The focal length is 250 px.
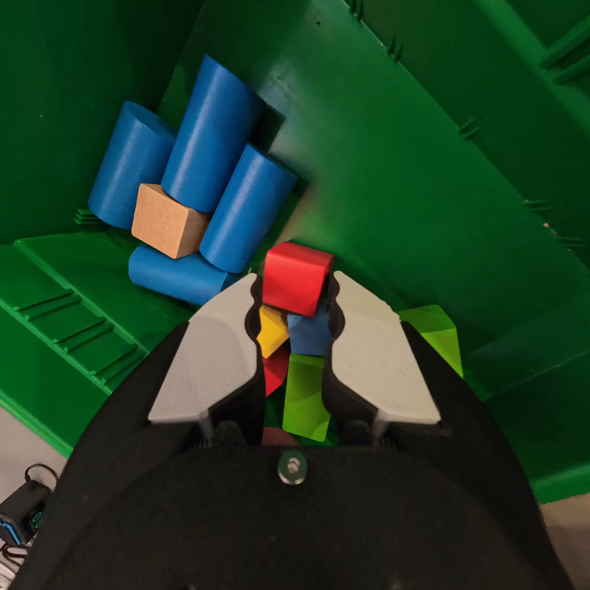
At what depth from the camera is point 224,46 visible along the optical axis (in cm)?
12.3

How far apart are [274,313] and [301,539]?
113mm

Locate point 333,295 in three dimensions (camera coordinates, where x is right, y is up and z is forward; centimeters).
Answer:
(1.8, 0.0, 11.4)

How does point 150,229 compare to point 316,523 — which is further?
point 150,229

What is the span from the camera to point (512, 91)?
0.256 ft

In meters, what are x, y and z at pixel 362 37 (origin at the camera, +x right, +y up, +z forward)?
(0.030, 0.114, 0.109)

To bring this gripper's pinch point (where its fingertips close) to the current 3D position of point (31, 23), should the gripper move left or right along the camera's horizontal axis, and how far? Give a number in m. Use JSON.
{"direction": "left", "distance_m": 0.090}

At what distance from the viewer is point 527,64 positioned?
0.068 meters

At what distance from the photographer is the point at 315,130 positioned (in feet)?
0.414

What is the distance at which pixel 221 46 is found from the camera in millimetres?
123

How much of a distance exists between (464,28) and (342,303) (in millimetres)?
93

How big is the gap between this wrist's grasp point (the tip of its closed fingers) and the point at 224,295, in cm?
4.9

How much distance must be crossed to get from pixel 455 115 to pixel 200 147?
114mm

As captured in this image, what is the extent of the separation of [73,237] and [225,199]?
0.373ft

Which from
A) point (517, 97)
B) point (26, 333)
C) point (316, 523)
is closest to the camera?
point (316, 523)

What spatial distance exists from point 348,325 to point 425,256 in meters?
0.076

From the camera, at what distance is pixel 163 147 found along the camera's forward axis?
0.125m

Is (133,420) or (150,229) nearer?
(133,420)

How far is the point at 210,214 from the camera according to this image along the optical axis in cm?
14.1

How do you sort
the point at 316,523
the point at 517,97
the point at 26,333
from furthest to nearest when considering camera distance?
the point at 26,333 > the point at 517,97 > the point at 316,523

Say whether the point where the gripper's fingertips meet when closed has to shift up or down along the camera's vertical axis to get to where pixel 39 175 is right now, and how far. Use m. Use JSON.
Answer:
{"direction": "up", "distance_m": 0.048}

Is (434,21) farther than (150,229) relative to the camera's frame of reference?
No

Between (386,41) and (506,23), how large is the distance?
0.057 meters

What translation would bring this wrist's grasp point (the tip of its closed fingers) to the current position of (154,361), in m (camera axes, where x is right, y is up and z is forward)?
(-0.043, -0.031, -0.067)

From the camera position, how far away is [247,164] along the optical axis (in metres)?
0.111

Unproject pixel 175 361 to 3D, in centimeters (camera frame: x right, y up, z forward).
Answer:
(-3.7, -2.0, 7.6)

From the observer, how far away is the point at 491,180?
0.117 meters
